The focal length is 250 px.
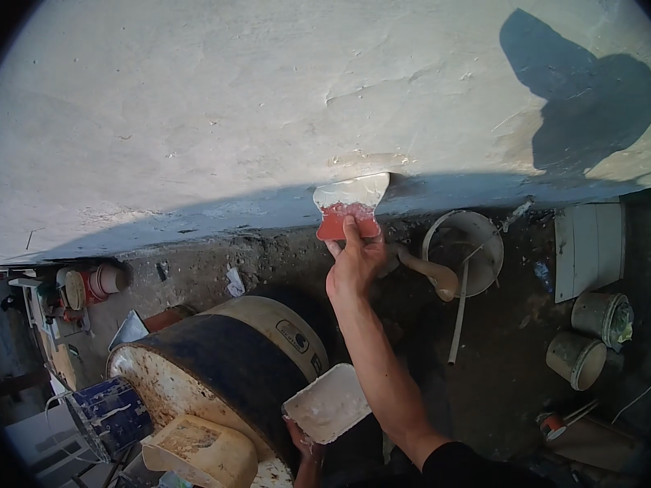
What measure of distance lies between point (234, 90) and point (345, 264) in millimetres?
235

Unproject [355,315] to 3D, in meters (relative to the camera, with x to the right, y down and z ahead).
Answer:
(0.038, 0.091, 0.309)

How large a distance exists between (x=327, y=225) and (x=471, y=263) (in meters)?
0.82

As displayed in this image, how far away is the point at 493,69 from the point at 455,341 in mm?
657

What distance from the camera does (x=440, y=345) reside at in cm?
104.5

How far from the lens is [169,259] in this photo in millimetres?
1371

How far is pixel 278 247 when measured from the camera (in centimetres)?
125.3

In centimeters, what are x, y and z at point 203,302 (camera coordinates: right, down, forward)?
(-73.5, 34.7, 133.6)

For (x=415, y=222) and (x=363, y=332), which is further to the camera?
(x=415, y=222)

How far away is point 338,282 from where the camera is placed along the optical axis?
31.8 cm

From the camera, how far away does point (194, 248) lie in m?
1.25

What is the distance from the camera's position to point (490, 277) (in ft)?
2.59

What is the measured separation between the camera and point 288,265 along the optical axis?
1.26 m

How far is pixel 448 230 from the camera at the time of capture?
1104 millimetres

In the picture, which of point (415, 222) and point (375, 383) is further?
point (415, 222)

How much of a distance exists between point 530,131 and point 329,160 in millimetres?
258

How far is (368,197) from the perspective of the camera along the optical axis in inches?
14.34

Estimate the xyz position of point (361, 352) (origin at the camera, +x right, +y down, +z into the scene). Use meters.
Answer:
(0.047, 0.147, 0.313)

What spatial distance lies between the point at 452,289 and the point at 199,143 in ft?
1.44

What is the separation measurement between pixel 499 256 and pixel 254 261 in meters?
1.13
